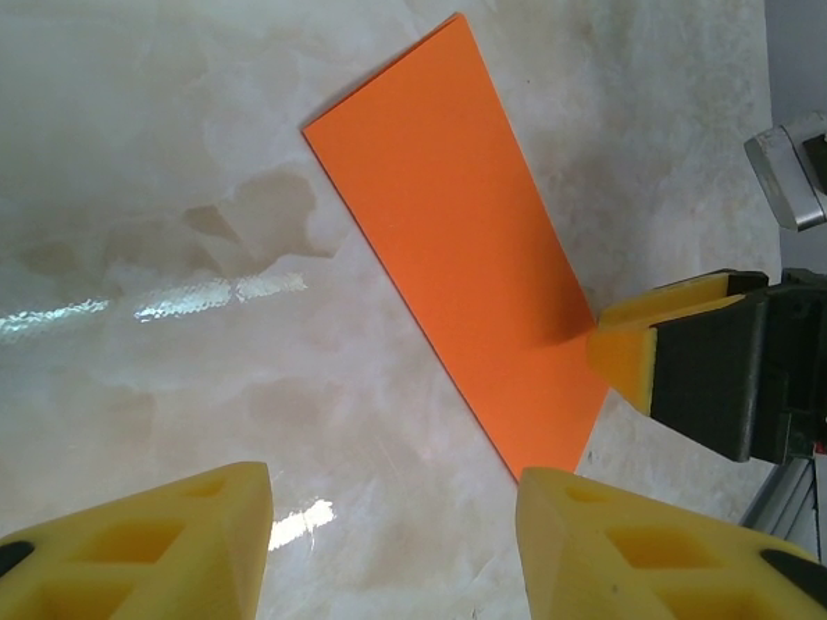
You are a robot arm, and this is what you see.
Query: How far up or down in the gripper frame must the TCP shift to be aligned with the orange paper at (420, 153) in millimetres? Roughly is fine.
Result: It's 31 millimetres up.
Query: Need the left-right offset of the orange paper wrt the fingertips. [millimetres] Roughly is fine.
Result: Best guess: 8 millimetres right.
Query: Tell me the along-axis distance from the gripper's tips to the orange paper. [millimetres] Roughly is fine.
Result: 123 millimetres or so.
